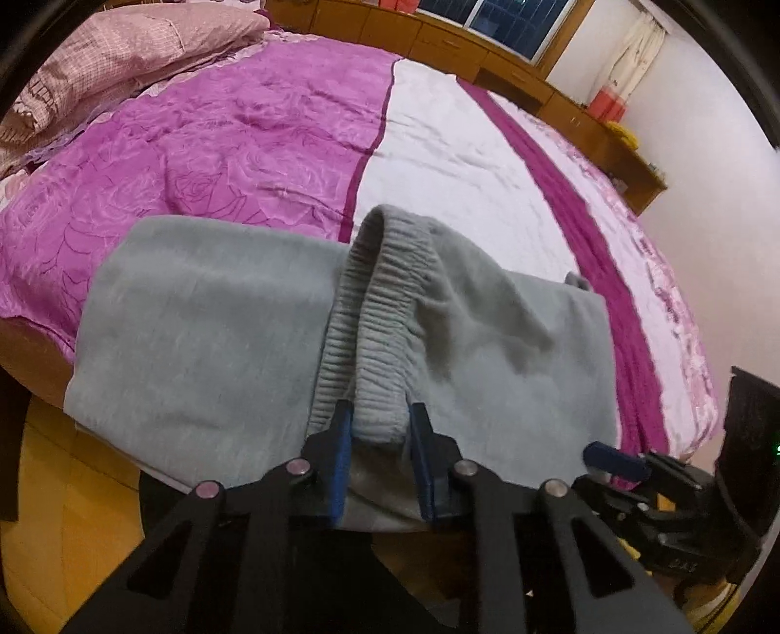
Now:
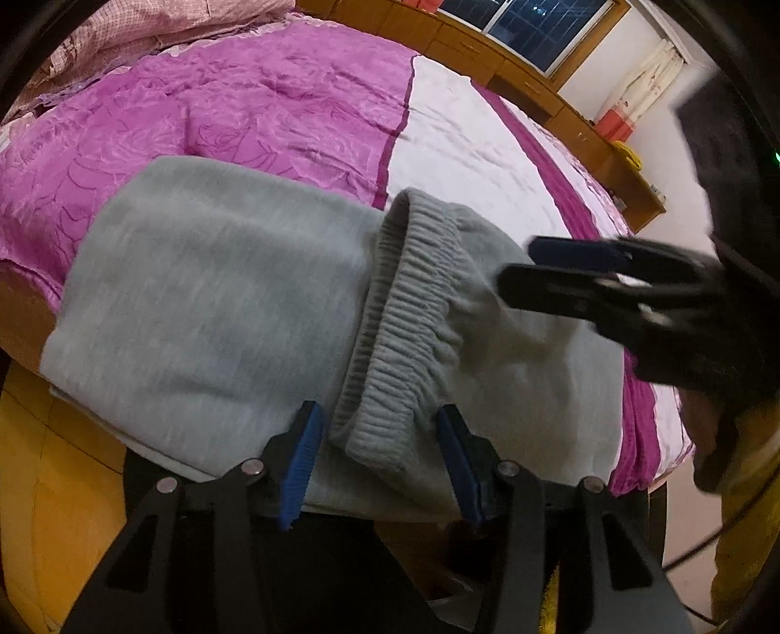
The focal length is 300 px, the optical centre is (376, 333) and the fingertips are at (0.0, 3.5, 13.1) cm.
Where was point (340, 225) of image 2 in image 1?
[300, 264]
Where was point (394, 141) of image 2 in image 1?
[366, 161]
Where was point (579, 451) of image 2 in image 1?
[568, 445]
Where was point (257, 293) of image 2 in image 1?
[229, 336]
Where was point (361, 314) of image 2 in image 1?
[324, 341]
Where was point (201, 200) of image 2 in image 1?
[179, 257]
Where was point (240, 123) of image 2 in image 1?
[214, 167]
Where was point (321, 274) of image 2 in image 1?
[283, 314]
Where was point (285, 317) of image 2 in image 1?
[254, 355]
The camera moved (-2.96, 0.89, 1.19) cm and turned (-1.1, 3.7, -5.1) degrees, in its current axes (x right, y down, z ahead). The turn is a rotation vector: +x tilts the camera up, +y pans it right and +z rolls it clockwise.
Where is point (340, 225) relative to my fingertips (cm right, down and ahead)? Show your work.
Match in image 1: (300, 264)
Lens distortion: small
Without the rotation = (300, 264) rotated by (1.1, -3.7, 5.1) degrees = (286, 249)
Shift in x = 286 − 340 = -54 px
Pixels from centre = 286 − 376 = -90 px
Depth = (focal length × move right − pixels from centre × move ahead) ÷ shift = (300 × (-2.96) − (-90) × 1.19) ÷ (-54) = (-888 − (-107.1)) ÷ (-54) = -780.9 ÷ (-54) = 14.5 cm
Right of the camera ≈ -1.8 cm
Down from the camera ≈ -5.5 cm
From the fingertips = (right, down, depth) − fingertips = (-1.8, -5.5, 14.5) − (0.0, 3.5, 13.1) = (-1.8, -9.0, 1.4) cm
Between the fingers? no
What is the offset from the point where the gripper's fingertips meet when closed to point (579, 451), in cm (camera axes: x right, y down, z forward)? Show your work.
Match in image 1: (568, 445)
Lens distortion: too large to triangulate
Depth by eye ≈ 15.7 cm
Right of the camera ≈ 13.8 cm
Down from the camera ≈ 8.1 cm
From the fingertips = (right, down, depth) − fingertips = (13.8, 8.1, 15.7) − (0.0, 3.5, 13.1) = (13.8, 4.6, 2.6) cm
Between the fingers? no
